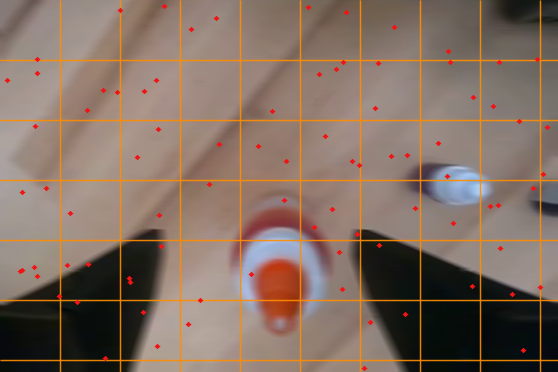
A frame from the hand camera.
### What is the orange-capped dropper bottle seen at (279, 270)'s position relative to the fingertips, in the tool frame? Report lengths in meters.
Right: 0.004 m, then down: 0.001 m, then back: 0.013 m.

